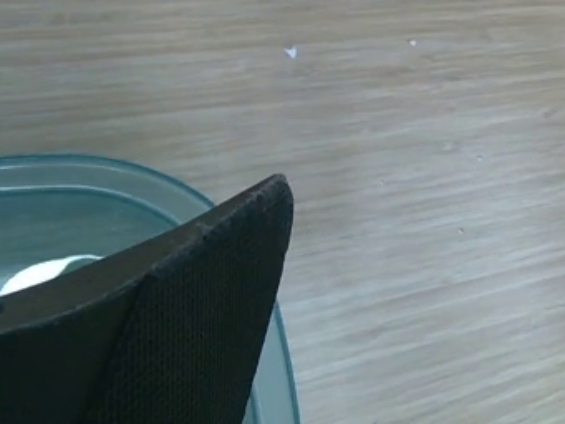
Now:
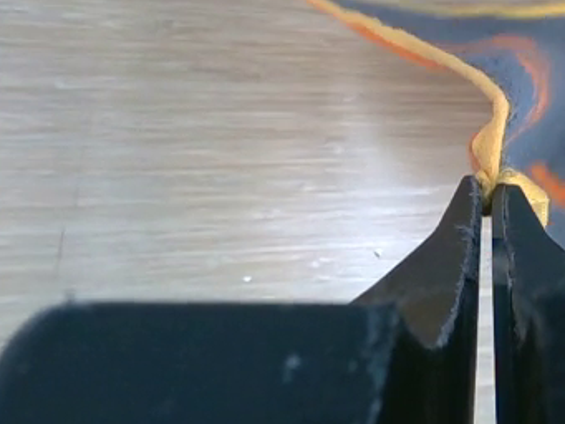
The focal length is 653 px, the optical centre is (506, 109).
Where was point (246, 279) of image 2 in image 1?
out of view
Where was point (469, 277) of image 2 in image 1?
on the gripper
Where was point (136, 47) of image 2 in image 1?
out of view
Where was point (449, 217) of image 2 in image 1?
on the gripper
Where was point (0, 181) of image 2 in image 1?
out of view
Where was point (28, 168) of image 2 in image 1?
out of view
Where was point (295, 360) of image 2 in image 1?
on the gripper
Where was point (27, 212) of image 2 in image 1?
out of view
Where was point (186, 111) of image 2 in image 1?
out of view
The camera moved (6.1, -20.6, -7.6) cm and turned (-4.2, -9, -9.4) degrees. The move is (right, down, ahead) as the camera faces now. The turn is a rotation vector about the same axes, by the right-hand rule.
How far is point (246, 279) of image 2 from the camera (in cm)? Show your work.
In image 1: out of view, so can't triangulate
Depth by eye ≈ 40.4 cm
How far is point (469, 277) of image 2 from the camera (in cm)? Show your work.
In image 1: it moves with the camera, so can't triangulate
Depth by eye ≈ 8.9 cm
